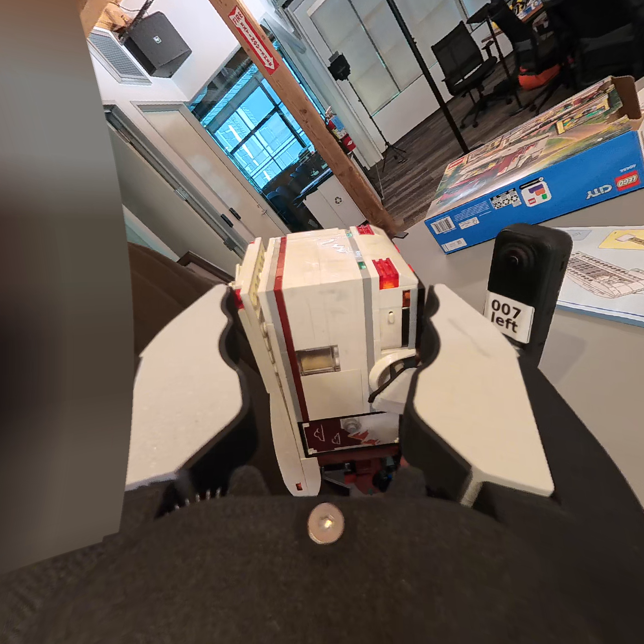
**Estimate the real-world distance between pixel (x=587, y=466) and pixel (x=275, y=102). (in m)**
Close to 5.876 m.

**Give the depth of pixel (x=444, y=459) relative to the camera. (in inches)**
Close to 2.6 in.

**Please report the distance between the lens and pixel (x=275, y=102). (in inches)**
Roughly 187.1 in from the viewpoint.

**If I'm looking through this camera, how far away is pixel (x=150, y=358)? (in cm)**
Looks like 9.0 cm.

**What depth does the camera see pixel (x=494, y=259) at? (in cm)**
About 22.9 cm from the camera.

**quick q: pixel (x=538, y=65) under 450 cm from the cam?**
Yes.

